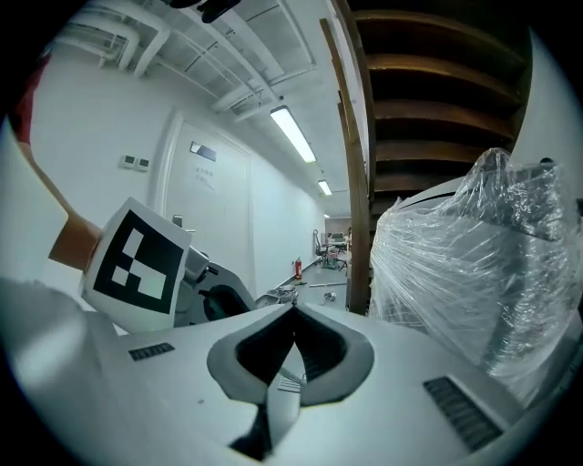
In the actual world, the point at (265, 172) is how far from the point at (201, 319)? 221.0 centimeters
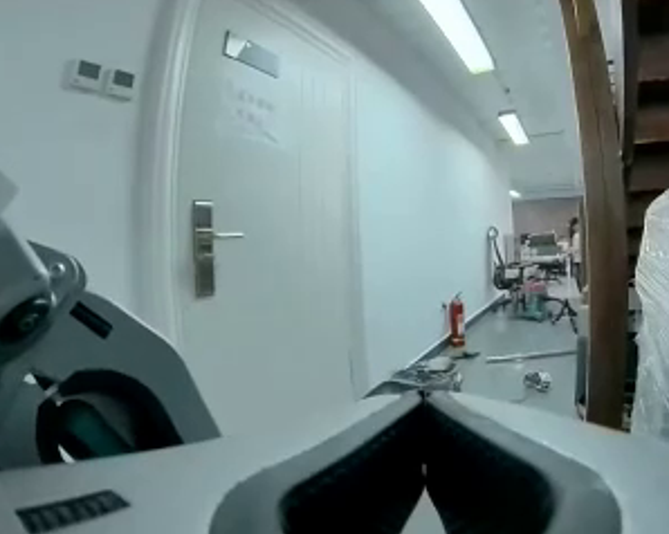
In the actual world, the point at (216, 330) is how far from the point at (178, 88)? 89.9 centimeters
